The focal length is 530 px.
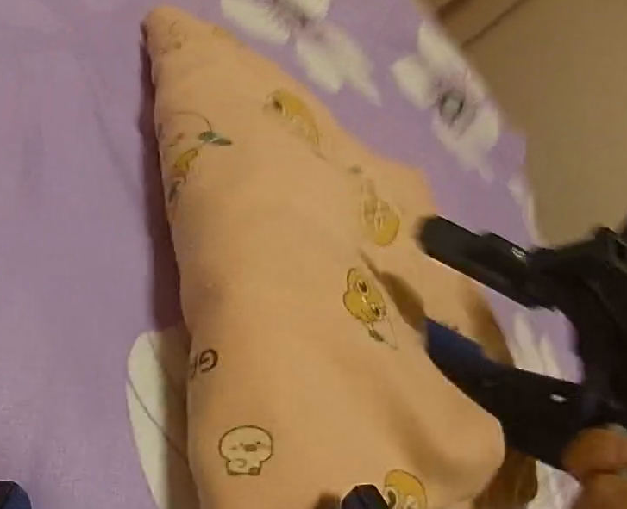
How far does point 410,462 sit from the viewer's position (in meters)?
0.149

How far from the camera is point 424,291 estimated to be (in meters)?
0.260

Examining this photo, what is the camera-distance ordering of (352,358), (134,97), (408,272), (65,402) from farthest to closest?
(408,272) > (134,97) > (352,358) > (65,402)

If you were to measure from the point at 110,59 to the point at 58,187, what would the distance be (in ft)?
0.310

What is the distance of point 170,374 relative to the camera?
146 mm

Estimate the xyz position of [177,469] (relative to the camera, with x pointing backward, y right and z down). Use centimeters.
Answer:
(-12.9, -3.5, 5.7)

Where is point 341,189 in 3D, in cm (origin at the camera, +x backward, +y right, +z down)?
(-21.6, 1.2, -2.6)

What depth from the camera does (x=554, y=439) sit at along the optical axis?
8.75 inches

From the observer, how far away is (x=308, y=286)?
6.11 inches

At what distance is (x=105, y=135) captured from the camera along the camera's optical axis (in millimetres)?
184

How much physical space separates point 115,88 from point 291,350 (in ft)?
0.463

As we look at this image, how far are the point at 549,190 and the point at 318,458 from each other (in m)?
1.358

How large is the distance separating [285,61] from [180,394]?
0.309 meters

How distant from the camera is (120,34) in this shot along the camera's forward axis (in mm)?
239

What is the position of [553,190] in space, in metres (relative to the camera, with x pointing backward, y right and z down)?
(-1.298, 0.632, -0.187)

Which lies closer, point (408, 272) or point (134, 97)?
point (134, 97)

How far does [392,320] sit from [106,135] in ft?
0.408

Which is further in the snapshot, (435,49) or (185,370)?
(435,49)

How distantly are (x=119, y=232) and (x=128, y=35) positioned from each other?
0.449ft

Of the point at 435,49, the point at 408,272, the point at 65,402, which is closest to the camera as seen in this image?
the point at 65,402

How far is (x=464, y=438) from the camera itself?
0.166 meters

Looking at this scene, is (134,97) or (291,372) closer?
(291,372)

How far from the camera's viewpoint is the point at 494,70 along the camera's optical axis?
1.557 metres
